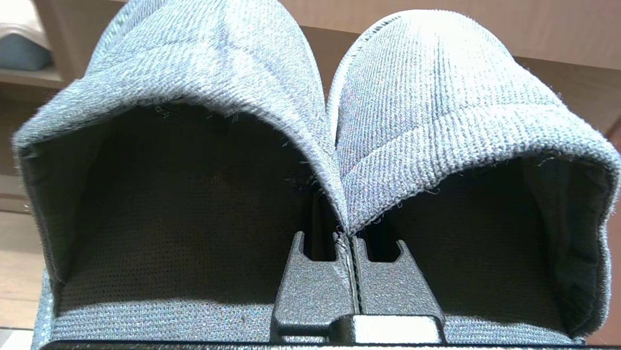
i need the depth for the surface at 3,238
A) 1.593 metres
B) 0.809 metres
B
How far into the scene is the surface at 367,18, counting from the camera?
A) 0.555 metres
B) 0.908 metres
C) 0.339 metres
A
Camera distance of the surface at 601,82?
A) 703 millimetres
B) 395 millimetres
A
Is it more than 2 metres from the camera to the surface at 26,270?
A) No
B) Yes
A
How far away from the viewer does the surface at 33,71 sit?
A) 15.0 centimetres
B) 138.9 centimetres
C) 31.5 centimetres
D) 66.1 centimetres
D
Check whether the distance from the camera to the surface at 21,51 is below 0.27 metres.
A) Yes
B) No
B
